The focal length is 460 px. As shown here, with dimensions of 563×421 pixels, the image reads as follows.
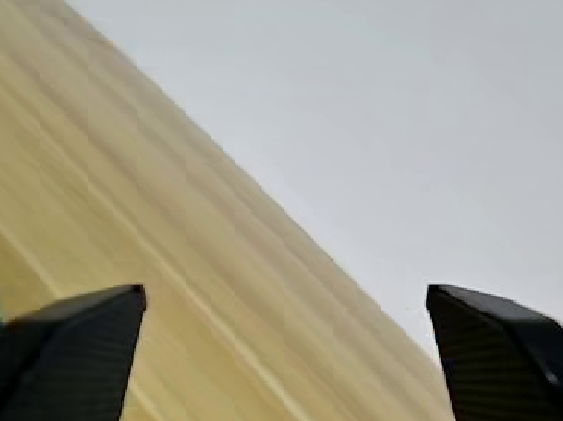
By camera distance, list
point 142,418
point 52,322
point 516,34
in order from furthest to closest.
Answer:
point 516,34, point 142,418, point 52,322

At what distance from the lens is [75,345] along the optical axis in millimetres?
67

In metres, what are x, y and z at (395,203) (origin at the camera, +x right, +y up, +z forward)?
(0.150, 0.007, 0.630)

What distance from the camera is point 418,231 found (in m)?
0.628

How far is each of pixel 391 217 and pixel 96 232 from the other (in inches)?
16.10

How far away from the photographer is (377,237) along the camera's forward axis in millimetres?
643

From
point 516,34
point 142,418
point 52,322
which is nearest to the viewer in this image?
point 52,322

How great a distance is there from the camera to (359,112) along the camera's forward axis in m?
0.626

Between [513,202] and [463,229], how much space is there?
6.4 centimetres

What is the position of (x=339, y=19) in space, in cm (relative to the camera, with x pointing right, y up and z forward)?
(7.0, 23.6, 61.6)

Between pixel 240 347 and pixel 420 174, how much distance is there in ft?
1.207

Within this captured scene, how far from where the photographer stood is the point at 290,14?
626 mm

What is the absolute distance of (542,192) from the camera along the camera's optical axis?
589mm

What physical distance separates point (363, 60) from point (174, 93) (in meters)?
0.265

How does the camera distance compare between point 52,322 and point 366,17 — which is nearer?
point 52,322

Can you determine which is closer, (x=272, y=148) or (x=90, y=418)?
(x=90, y=418)

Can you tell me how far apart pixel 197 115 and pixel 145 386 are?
19.01 inches

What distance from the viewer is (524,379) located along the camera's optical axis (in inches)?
2.53

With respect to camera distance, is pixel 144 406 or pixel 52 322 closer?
pixel 52 322

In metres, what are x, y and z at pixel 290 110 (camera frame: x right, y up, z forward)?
(0.011, 0.133, 0.645)

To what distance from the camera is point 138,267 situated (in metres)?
0.346

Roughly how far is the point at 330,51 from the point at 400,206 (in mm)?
219

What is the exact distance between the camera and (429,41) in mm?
598
